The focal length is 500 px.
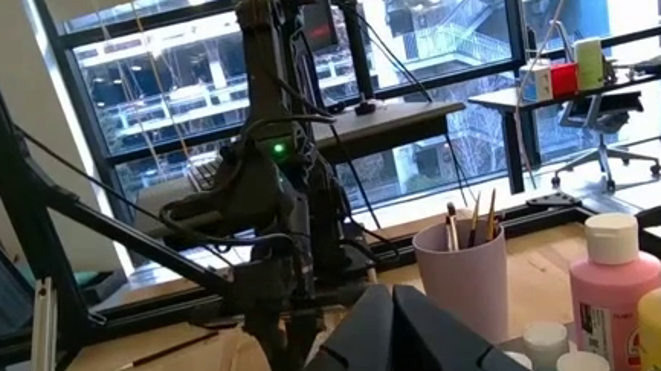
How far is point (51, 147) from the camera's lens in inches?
132.26

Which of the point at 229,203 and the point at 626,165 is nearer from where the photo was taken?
the point at 229,203

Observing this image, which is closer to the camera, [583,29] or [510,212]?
[510,212]

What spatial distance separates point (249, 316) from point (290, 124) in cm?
19.8

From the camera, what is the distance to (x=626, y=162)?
342.4cm

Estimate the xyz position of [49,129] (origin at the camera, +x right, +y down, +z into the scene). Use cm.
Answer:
(-184.5, -36.7, 333.6)

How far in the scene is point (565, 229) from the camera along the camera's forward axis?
681mm

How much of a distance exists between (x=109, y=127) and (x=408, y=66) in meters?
2.17

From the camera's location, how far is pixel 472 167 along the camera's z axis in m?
3.61

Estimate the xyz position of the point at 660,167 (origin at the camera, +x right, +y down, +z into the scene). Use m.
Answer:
(2.209, -0.124, 3.219)

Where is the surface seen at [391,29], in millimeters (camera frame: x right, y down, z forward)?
(440, -1108, 3592)

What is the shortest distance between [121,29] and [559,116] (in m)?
3.01

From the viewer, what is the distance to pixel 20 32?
320.5cm

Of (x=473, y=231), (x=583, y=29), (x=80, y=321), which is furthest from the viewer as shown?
(x=583, y=29)

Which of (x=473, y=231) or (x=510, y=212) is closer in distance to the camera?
(x=473, y=231)

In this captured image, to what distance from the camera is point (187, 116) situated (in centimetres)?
356.1

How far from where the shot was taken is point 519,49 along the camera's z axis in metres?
3.65

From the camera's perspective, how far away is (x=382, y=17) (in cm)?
357.4

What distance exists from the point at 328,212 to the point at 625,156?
132.69 inches

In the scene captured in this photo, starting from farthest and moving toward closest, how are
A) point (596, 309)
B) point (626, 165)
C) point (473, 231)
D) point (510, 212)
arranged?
1. point (626, 165)
2. point (510, 212)
3. point (473, 231)
4. point (596, 309)

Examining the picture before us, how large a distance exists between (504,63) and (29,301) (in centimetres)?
359.1

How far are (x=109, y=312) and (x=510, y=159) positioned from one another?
87.96 inches

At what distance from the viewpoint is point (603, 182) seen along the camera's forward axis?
10.448 ft
